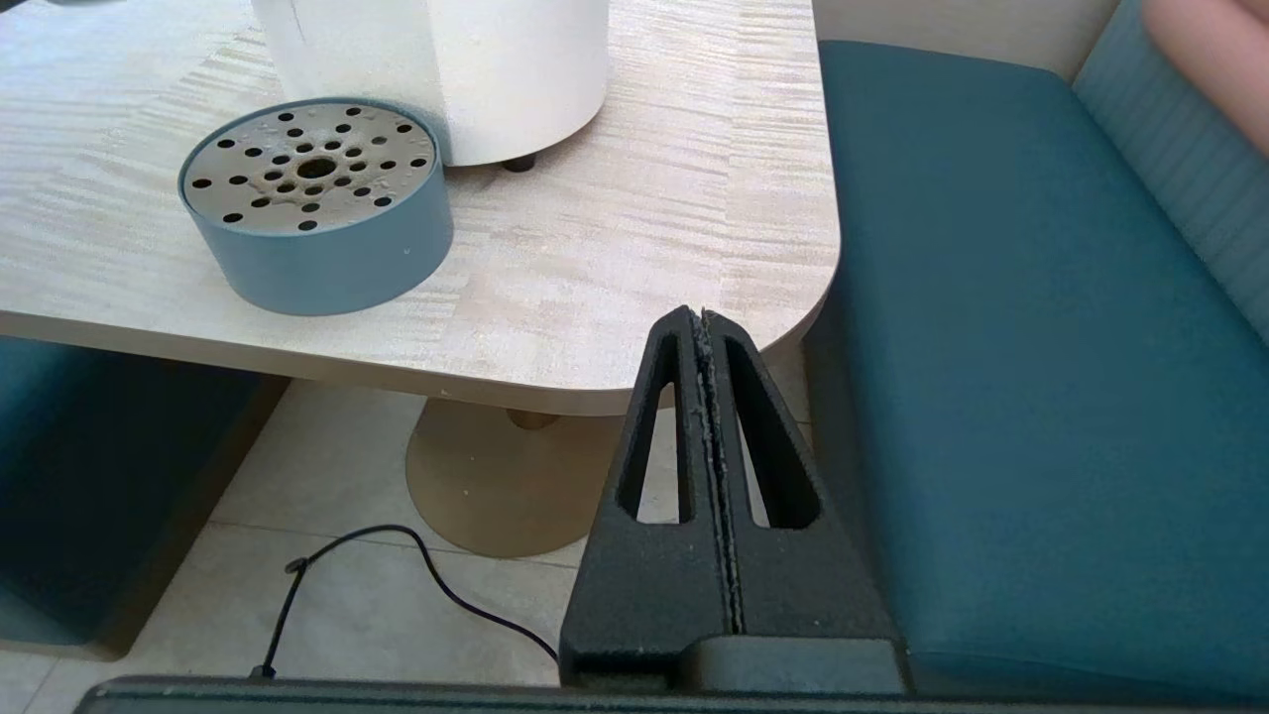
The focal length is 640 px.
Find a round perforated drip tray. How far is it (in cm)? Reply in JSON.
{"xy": [310, 167], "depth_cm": 32.3}
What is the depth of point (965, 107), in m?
1.114
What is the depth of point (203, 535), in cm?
98.1
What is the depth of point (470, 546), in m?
0.975
